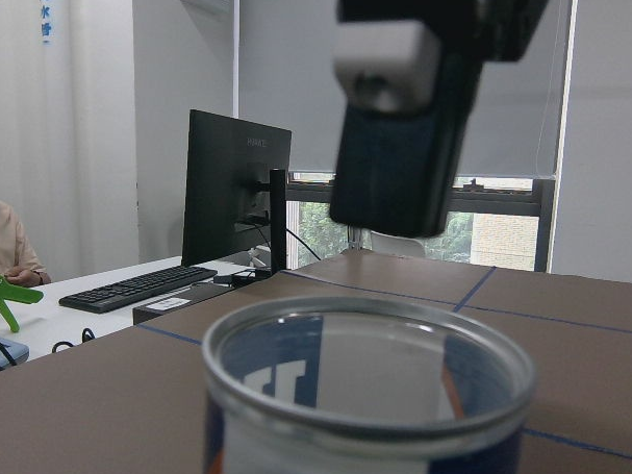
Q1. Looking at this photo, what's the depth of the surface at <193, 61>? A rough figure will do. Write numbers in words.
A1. two hundred fifty-four centimetres

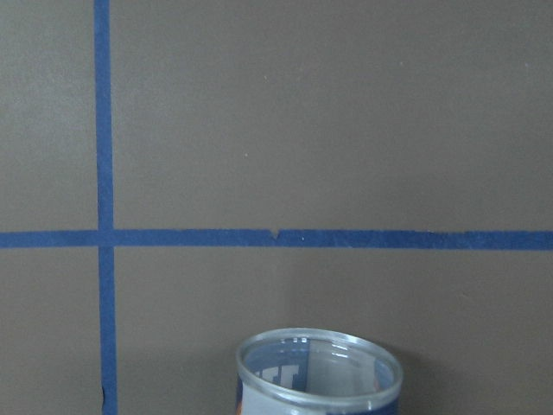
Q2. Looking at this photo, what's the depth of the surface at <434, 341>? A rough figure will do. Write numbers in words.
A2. twenty-one centimetres

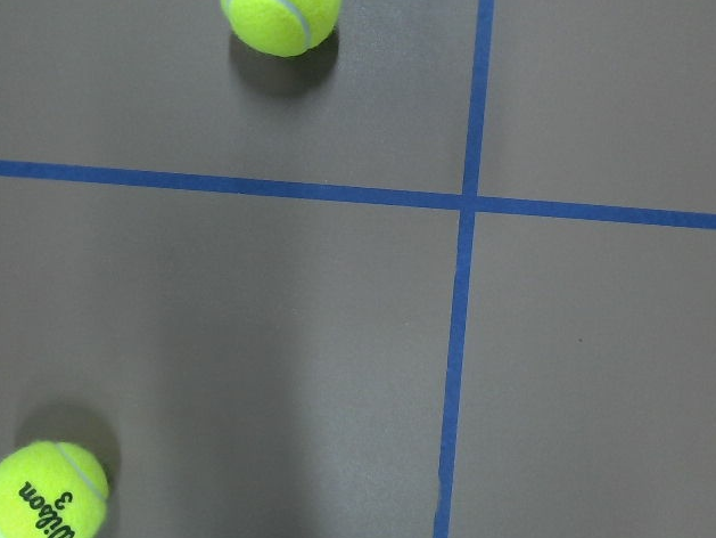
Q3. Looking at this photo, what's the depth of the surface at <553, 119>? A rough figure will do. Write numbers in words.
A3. thirty-four centimetres

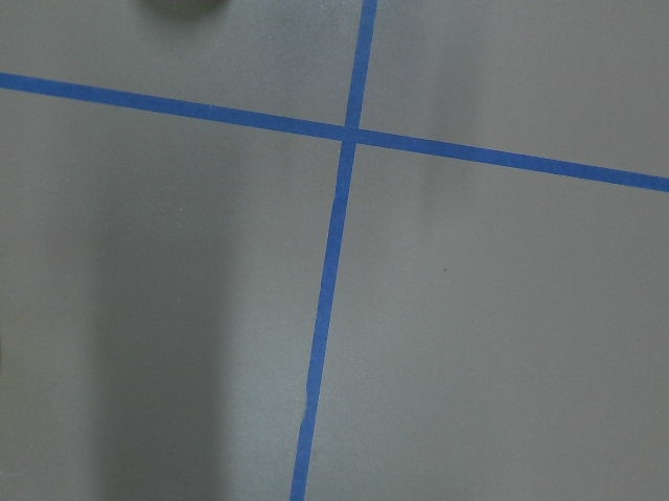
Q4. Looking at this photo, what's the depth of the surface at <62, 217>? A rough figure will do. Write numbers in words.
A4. thirty-two centimetres

